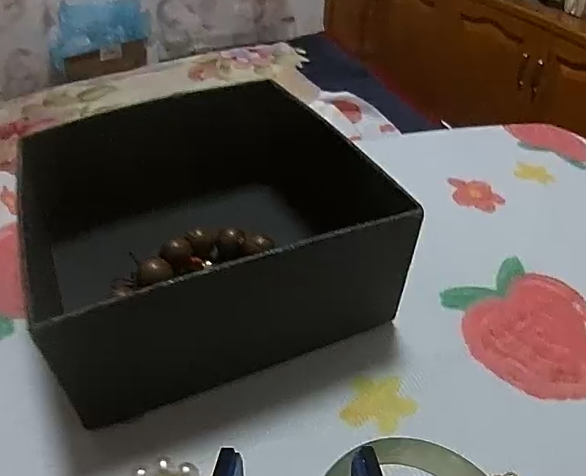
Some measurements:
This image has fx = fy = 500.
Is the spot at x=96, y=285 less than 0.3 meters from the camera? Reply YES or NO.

YES

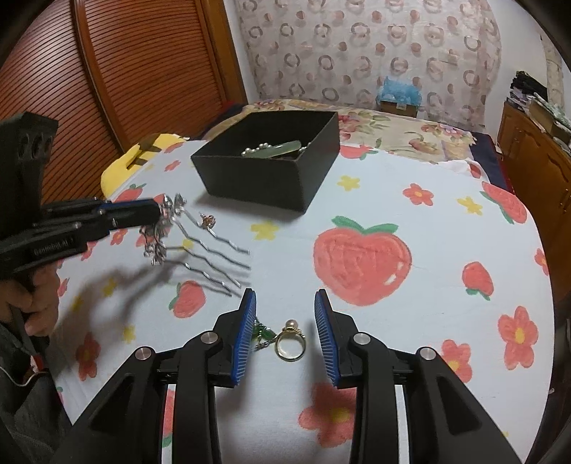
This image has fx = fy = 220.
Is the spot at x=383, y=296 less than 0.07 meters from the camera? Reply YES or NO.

NO

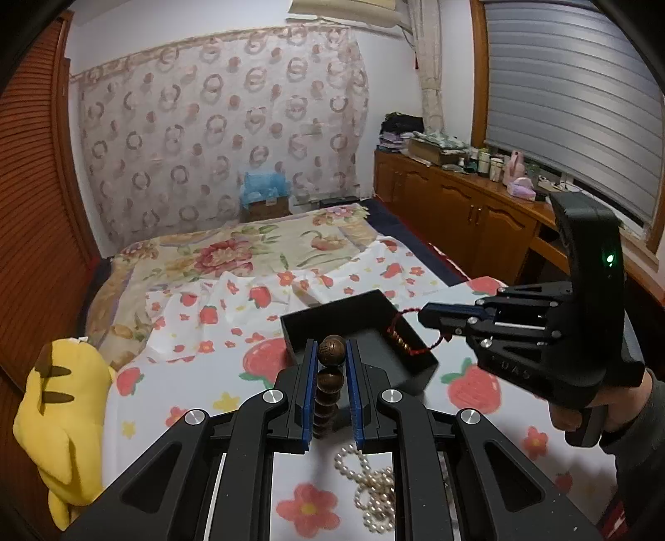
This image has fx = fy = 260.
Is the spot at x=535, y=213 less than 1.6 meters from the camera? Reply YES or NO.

YES

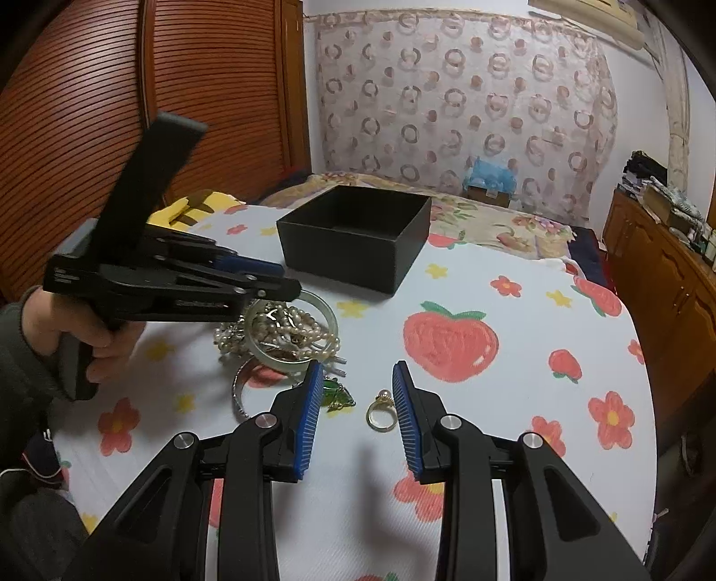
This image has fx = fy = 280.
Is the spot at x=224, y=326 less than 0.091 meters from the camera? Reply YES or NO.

NO

